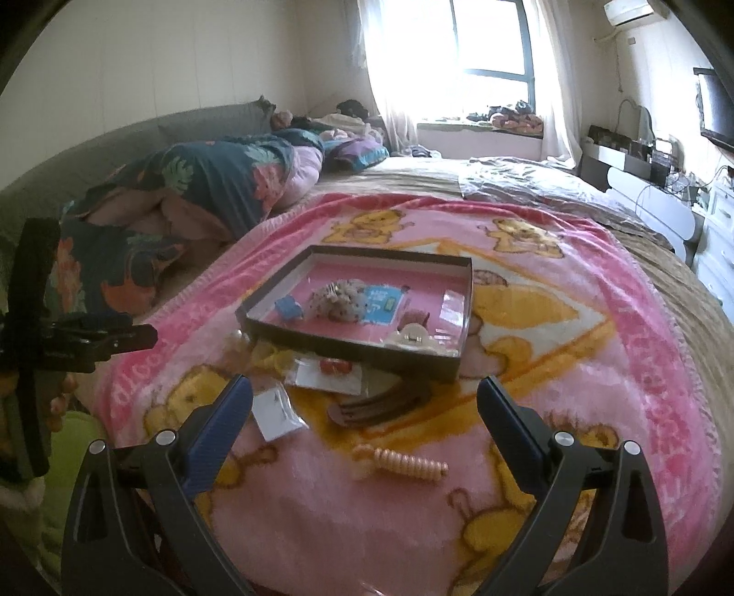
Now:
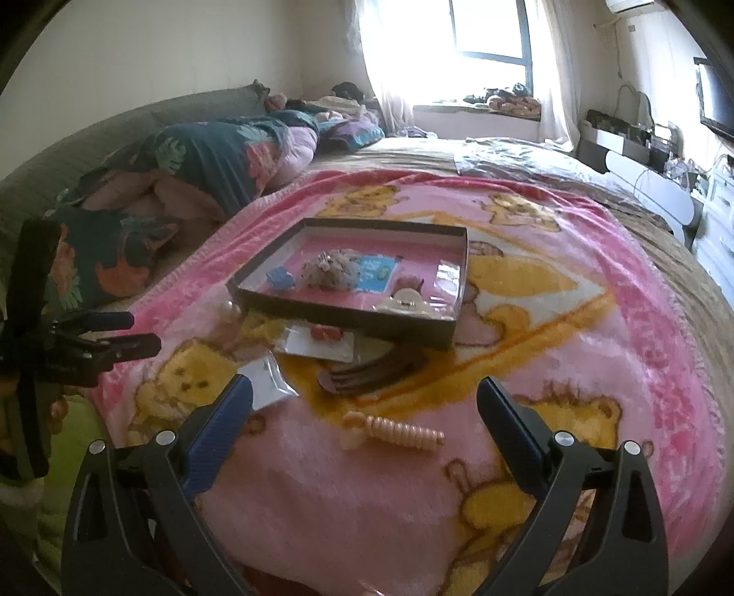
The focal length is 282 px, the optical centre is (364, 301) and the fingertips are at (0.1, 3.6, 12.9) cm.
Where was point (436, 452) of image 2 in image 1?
[439, 482]
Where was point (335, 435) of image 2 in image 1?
[345, 466]
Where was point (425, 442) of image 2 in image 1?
[430, 473]
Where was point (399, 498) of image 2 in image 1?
[405, 524]
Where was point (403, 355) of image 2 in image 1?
[410, 389]
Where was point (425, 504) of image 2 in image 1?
[429, 529]
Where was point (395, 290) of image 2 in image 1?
[402, 325]
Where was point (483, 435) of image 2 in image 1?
[485, 466]
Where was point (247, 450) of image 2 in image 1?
[260, 478]
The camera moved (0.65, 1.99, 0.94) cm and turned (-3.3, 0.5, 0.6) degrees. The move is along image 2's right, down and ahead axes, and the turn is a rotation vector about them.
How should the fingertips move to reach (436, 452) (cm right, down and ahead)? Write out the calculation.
Match in image 1: (439, 482)
Lens distortion: too large to triangulate
Estimated depth: about 19.1 cm
Right of the camera: about 5.5 cm
Down from the camera: about 11.7 cm
From the fingertips = (right, down, depth) - fingertips = (5.5, 11.7, 19.1) - (0.1, 3.6, 12.9) = (5.4, 8.1, 6.2) cm
If I closed now, would that point be between the fingertips? no
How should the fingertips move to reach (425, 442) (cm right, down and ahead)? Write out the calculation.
Match in image 1: (430, 473)
Lens distortion: too large to triangulate
Estimated depth: about 18.8 cm
Right of the camera: about 4.5 cm
Down from the camera: about 10.5 cm
From the fingertips = (right, down, depth) - fingertips = (4.5, 10.5, 18.8) - (0.1, 3.6, 12.9) = (4.4, 6.9, 5.9) cm
If I closed now, would that point be between the fingertips? no
